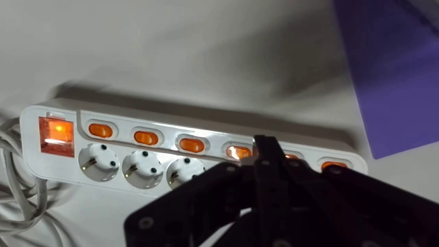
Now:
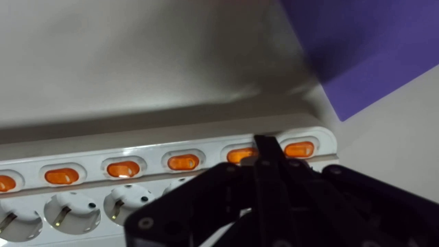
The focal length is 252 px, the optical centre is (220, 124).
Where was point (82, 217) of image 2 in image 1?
[142, 178]
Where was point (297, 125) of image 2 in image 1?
[337, 148]
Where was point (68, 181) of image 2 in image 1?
[150, 142]
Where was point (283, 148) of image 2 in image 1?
[321, 163]
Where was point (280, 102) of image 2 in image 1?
[325, 128]
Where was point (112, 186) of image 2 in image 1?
[179, 156]
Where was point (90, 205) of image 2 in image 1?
[151, 169]
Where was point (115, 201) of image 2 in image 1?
[172, 172]
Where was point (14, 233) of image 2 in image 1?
[92, 173]
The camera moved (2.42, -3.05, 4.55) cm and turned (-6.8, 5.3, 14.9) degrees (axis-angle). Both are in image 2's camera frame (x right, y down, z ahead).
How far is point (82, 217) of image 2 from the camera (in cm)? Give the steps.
In image 1: (142, 178)
Lens distortion: small
Without the rotation = (142, 178) rotated by (6.8, -5.3, -14.9) degrees = (131, 170)
Shift in x = 131 - 82 = 49 px
Pixels from centre = 131 - 220 = -89 px
Depth = (focal length * move right - pixels from centre * move ahead) / shift = (252 * 2.42 - (-89) * 4.55) / 49 = (609.84 - (-404.95)) / 49 = 1014.79 / 49 = 20.7 cm
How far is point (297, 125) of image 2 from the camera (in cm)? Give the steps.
In image 1: (337, 148)
Lens distortion: small
Without the rotation = (337, 148) rotated by (6.8, -5.3, -14.9) degrees = (309, 91)
Shift in y = 91 - 125 = -34 px
Pixels from centre = 91 - 124 = -33 px
Depth = (focal length * move down - pixels from centre * move ahead) / shift = (252 * (-3.05) - (-33) * 4.55) / (-34) = (-768.6 - (-150.15)) / (-34) = -618.45 / (-34) = 18.2 cm
